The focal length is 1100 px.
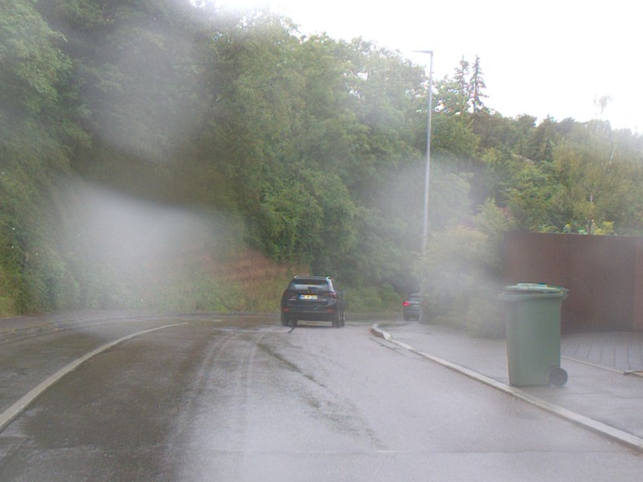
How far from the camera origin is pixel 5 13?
2915 cm

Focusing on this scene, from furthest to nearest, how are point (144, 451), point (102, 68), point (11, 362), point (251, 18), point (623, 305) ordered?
point (251, 18)
point (102, 68)
point (623, 305)
point (11, 362)
point (144, 451)

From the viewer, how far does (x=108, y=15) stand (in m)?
41.7

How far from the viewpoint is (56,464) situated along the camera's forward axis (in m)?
7.30

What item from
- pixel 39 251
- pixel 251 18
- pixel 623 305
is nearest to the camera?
pixel 623 305

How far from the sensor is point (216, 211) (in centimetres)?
5536

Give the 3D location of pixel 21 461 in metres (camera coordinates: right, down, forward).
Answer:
(-2.06, 1.44, 7.41)

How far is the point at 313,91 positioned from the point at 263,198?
8062 millimetres

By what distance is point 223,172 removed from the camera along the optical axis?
5673cm

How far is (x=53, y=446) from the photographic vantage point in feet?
26.1

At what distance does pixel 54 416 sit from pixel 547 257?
1413 centimetres

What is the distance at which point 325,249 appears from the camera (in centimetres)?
6961

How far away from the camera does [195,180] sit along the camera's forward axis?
52.9 m

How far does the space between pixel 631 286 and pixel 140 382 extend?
12328 mm

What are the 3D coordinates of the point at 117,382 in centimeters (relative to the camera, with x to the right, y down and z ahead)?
(-224, 149, 1195)

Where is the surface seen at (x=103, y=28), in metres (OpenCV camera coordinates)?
(-8.02, -7.48, 39.95)

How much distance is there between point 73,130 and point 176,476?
31191 mm

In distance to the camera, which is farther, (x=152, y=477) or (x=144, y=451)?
(x=144, y=451)

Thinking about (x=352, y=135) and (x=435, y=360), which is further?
(x=352, y=135)

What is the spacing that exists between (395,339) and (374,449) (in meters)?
13.2

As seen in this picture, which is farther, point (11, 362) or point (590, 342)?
point (590, 342)

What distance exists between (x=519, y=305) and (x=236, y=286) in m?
41.9

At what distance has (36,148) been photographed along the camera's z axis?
34077 mm
